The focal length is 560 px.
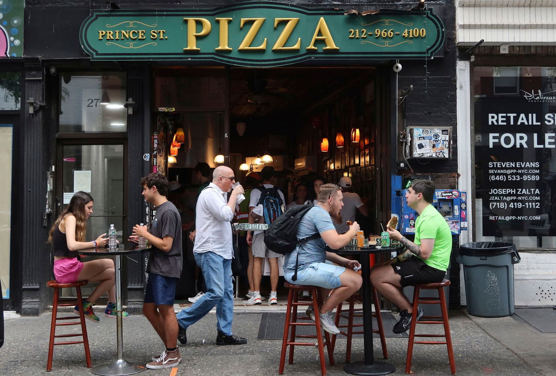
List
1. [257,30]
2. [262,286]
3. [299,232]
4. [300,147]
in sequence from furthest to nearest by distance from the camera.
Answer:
[300,147] > [262,286] > [257,30] > [299,232]

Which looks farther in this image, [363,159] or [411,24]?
[363,159]

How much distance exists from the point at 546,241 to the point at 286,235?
4660 millimetres

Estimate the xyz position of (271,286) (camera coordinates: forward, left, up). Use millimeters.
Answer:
(8531, 102, -1491)

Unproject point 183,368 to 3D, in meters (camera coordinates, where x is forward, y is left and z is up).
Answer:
(5.26, 0.88, -1.69)

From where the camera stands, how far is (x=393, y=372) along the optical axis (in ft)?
16.6

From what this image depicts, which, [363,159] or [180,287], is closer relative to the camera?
[180,287]

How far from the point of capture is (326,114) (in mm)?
12492

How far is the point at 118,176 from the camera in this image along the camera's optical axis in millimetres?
7961

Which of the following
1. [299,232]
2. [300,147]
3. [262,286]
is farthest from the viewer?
[300,147]

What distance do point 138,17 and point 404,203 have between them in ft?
14.1

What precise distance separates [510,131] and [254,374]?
203 inches

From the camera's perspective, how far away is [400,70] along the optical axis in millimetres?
7531

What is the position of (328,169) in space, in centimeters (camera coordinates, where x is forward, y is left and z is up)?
(1255, -113, 42)

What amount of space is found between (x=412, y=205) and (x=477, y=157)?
3021 mm

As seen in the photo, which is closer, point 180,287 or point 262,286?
point 180,287

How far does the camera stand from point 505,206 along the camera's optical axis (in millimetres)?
7898

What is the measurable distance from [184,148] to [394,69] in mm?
3286

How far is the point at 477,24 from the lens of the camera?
757 cm

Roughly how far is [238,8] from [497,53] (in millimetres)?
3641

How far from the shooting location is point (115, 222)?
7.93 meters

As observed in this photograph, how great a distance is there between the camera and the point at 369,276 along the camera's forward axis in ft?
17.0

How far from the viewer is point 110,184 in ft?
26.1
